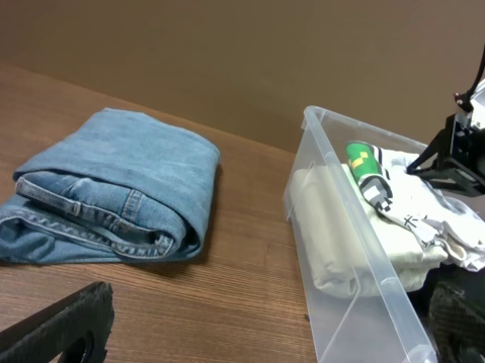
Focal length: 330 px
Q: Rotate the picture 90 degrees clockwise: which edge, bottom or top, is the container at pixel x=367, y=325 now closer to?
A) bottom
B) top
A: A) bottom
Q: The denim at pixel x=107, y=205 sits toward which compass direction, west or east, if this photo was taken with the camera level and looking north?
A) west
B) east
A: A) west
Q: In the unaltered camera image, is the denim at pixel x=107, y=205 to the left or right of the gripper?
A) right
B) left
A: B) left
